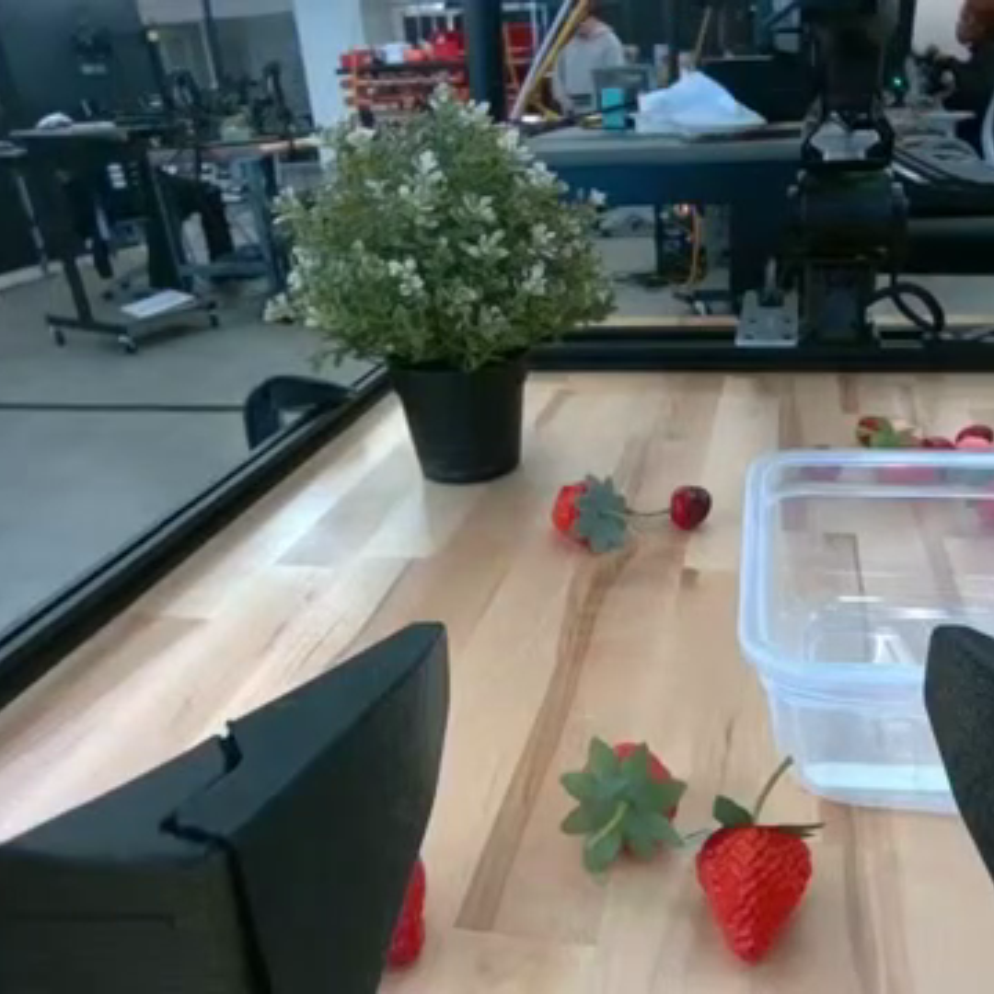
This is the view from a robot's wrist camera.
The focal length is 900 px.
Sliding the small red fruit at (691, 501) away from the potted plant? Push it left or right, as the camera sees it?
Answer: Right.
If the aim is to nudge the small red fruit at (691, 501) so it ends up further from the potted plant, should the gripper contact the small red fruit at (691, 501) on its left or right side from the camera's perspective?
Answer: Left.
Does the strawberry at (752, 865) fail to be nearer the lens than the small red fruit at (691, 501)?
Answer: No.
